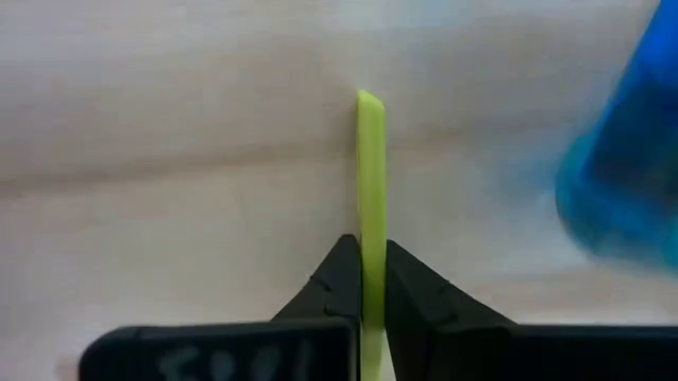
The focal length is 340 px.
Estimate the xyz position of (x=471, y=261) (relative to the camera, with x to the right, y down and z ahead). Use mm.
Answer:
(47, 25, 124)

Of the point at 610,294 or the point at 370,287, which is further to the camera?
the point at 610,294

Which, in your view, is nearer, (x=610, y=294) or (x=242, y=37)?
(x=242, y=37)

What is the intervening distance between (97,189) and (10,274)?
0.04m

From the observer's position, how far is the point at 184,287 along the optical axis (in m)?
0.11

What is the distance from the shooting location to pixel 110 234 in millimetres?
99

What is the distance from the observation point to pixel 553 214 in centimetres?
12.3

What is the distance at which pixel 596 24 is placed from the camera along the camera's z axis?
0.10 meters

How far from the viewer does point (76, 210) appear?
0.313ft

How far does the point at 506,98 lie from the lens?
107mm

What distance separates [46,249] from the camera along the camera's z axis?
0.10 metres

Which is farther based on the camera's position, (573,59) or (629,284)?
(629,284)

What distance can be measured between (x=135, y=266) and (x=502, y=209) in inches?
4.76

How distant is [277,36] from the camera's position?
91 millimetres

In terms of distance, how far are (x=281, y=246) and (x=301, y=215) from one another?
1.2cm

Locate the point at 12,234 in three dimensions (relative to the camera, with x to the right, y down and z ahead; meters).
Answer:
(-0.092, 0.011, 0.094)

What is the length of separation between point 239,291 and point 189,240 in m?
0.02
